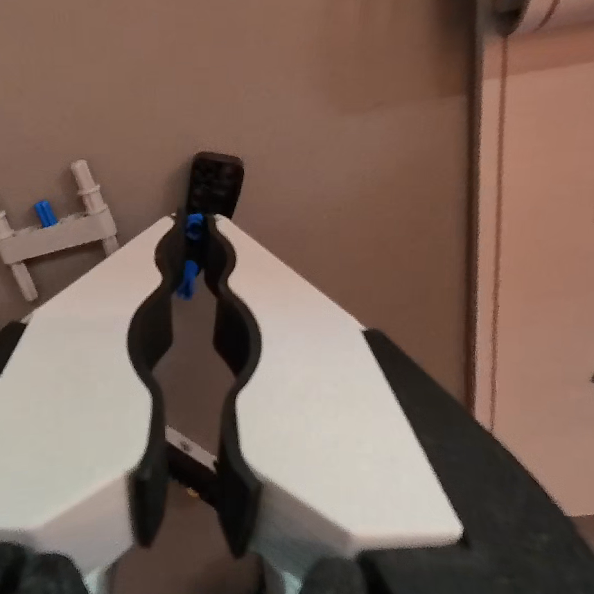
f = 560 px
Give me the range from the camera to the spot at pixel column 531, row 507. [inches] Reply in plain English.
The spot at pixel column 531, row 507 has a depth from the camera of 2.9 inches.
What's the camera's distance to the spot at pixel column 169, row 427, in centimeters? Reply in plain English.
The spot at pixel column 169, row 427 lies at roughly 20.8 centimeters from the camera.
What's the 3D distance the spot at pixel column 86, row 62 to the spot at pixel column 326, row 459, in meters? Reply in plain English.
Between the spot at pixel column 86, row 62 and the spot at pixel column 326, row 459, the distance is 0.127 meters.
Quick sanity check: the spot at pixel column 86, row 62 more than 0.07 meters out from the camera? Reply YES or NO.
YES
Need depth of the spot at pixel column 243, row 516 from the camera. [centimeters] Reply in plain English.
Relative to the camera, the spot at pixel column 243, row 516 sits at a depth of 7.7 centimeters.
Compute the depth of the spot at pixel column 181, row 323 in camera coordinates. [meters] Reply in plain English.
From the viewpoint of this photo, the spot at pixel column 181, row 323 is 0.188 meters away.
